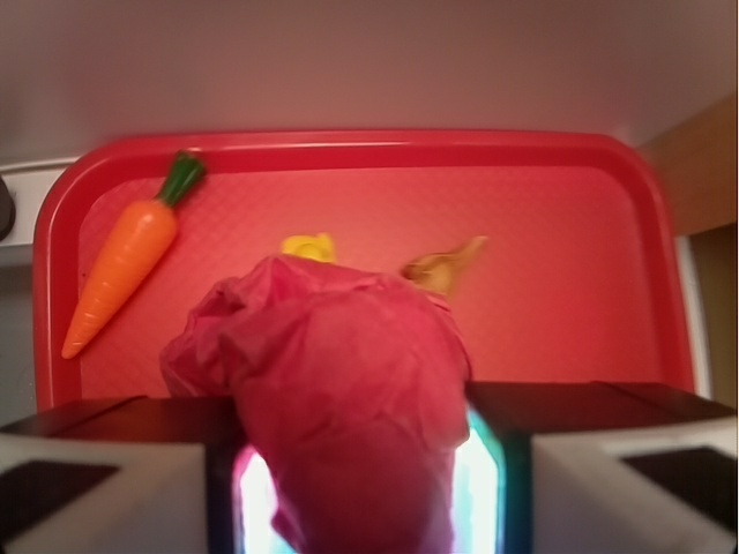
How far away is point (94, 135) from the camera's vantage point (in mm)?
213

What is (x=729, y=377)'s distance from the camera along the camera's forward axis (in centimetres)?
27.1

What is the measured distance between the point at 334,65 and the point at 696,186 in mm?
256

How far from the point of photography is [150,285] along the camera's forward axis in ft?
0.707

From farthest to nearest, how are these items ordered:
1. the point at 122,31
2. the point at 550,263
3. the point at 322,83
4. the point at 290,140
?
the point at 550,263 > the point at 290,140 > the point at 322,83 > the point at 122,31

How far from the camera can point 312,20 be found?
0.159 meters

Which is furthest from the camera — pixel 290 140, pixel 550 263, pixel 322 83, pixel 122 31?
pixel 550 263

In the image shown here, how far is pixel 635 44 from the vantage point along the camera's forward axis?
0.179 m

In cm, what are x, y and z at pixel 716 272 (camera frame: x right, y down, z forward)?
(29.3, -0.8, 27.7)

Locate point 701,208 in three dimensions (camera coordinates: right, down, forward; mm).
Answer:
(242, -51, 240)

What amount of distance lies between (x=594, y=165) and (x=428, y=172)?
13.0 cm

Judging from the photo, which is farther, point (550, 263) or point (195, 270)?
point (550, 263)

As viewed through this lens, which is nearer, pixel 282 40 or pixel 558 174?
pixel 282 40

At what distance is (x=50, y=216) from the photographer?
0.647ft

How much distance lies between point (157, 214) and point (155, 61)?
7.4 centimetres

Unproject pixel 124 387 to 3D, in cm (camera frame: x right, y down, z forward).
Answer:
(-12.7, 5.9, 20.7)

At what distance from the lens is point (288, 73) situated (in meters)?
0.188

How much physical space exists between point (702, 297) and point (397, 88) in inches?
11.64

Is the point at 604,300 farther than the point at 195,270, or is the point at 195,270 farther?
the point at 604,300

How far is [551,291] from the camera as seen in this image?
0.835 feet

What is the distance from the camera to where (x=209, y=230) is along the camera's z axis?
225mm

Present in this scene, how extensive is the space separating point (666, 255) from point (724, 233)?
2.61 inches

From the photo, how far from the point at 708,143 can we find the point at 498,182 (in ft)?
0.462
